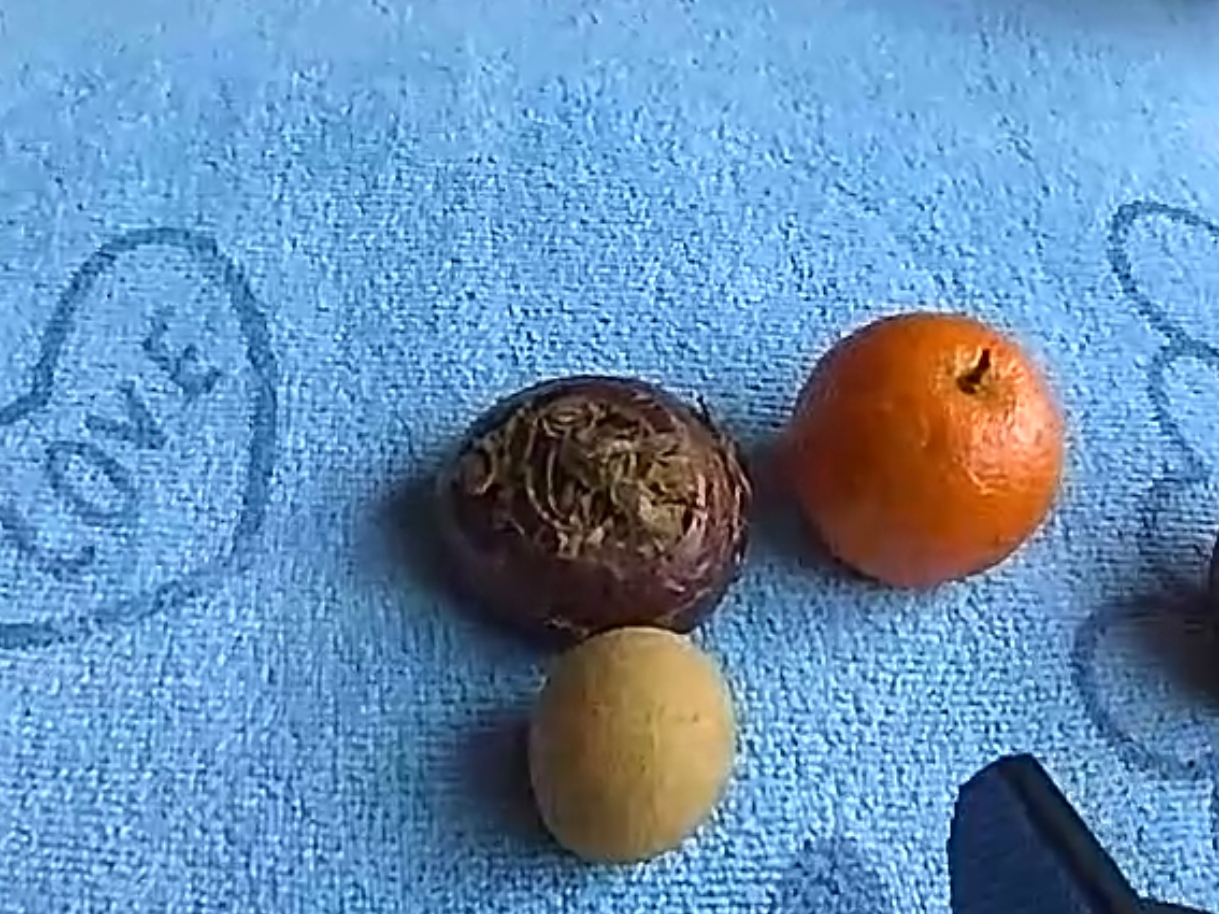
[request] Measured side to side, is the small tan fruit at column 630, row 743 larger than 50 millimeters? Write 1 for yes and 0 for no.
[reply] 0
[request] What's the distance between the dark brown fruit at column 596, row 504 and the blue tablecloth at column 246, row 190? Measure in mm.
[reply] around 101 millimeters
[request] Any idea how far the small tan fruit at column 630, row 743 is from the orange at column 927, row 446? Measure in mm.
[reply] around 58 millimeters
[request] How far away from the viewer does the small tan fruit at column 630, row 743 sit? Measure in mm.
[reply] around 144 millimeters
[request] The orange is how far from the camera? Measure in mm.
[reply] around 166 millimeters
